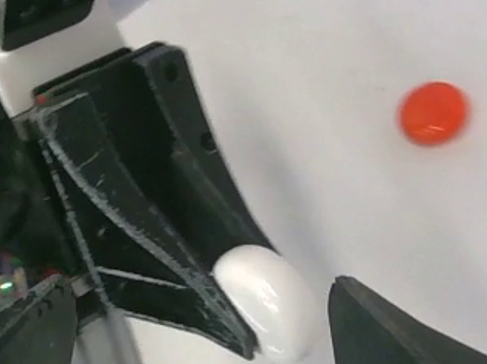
- check: width of the red round disc located at (433, 114) < 2 cm?
= No.
